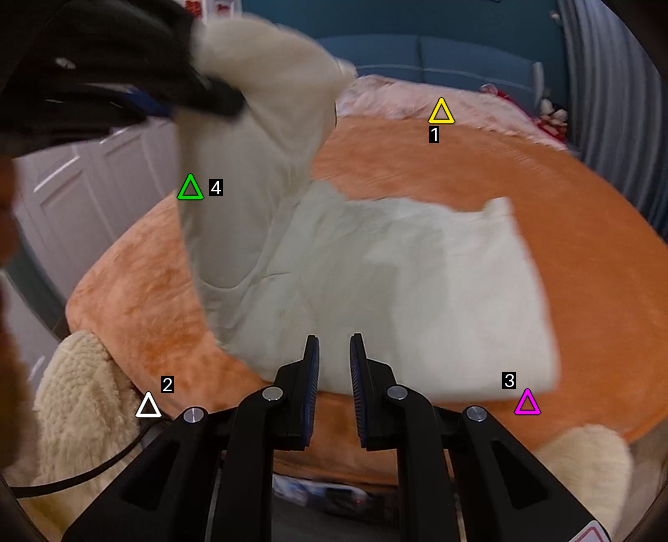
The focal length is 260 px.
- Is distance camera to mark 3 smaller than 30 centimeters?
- yes
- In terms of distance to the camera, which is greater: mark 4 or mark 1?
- mark 1
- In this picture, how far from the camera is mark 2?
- 24.7 centimeters
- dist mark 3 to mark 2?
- 43.8 centimeters
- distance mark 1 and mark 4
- 153.6 centimeters
